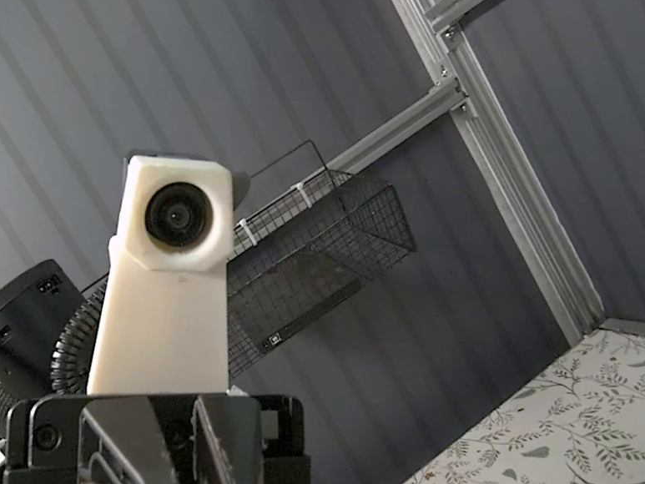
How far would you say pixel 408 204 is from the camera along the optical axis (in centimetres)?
84.8

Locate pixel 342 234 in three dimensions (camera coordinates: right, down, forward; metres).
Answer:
(0.019, -0.009, 0.774)

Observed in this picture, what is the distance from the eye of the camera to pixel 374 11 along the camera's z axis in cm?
82.8

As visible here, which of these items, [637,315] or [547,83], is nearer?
[547,83]

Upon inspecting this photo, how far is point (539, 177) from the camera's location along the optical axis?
0.869 m

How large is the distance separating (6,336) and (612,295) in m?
0.849

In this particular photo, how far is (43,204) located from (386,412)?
1.799 feet

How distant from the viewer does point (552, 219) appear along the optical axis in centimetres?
88.5

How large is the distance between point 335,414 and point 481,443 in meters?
0.190

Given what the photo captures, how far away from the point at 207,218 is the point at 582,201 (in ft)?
2.467

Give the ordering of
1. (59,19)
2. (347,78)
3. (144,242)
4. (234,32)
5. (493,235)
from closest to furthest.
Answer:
(144,242) → (59,19) → (234,32) → (347,78) → (493,235)

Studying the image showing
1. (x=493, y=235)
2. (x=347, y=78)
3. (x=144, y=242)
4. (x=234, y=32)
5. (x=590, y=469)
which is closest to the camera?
(x=144, y=242)

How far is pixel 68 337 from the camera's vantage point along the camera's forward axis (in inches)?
8.90

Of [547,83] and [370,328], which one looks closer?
[547,83]

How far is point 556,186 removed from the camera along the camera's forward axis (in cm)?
85.3

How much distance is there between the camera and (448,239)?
869 millimetres

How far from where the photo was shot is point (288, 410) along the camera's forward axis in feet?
0.658

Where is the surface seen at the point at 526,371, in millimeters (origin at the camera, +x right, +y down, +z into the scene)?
(298, 187, 911)

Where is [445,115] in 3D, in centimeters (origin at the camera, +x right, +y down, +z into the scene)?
(16.8, -17.0, 86.9)

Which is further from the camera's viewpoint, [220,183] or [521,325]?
[521,325]

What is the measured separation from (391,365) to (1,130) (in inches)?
24.01

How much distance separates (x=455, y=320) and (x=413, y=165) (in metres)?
0.222

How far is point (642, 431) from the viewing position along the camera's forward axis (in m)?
0.645
